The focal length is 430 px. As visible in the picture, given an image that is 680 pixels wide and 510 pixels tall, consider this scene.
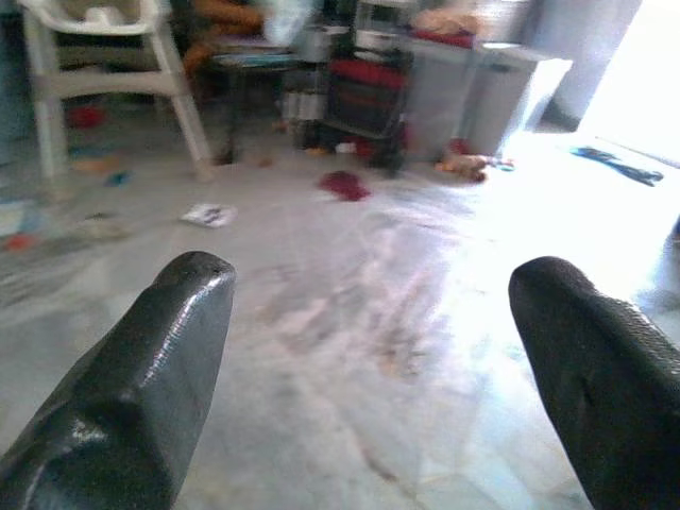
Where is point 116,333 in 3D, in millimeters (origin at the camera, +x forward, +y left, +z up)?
(68, 36, -12)

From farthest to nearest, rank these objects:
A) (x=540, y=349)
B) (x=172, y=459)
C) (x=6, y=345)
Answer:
(x=6, y=345) → (x=540, y=349) → (x=172, y=459)

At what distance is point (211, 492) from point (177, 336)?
2.990 feet

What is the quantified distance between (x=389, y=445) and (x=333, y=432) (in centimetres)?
12.7

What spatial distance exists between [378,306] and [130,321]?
1.234m

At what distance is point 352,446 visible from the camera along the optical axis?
0.935m

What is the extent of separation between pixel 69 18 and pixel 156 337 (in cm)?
174.7

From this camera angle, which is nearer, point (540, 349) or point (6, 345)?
point (540, 349)

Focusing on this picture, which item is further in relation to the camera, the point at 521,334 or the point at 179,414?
the point at 521,334

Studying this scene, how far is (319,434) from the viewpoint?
94.6 centimetres

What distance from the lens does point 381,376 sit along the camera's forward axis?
1092 millimetres

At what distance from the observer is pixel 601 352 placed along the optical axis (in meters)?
0.069

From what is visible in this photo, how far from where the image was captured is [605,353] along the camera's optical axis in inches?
2.70

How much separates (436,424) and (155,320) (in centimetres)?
104.3

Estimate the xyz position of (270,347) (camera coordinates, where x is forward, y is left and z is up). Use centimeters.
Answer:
(110.2, 19.0, -23.4)

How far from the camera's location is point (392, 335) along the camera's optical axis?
3.962 ft

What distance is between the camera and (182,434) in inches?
2.85

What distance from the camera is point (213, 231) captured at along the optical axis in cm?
144.2

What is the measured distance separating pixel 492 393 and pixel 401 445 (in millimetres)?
301

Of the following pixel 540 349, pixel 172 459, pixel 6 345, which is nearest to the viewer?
pixel 172 459

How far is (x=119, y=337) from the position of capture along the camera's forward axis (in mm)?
66

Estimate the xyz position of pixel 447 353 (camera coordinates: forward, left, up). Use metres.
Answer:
(1.188, -0.282, -0.267)
